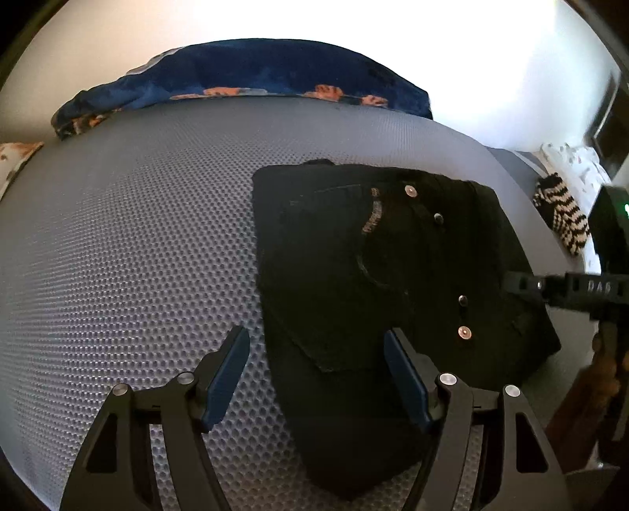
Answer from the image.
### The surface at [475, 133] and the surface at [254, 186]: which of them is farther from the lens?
the surface at [475, 133]

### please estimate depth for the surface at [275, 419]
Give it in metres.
0.120m

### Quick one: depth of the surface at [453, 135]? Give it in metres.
0.447m

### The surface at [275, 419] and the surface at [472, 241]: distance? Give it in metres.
0.198m

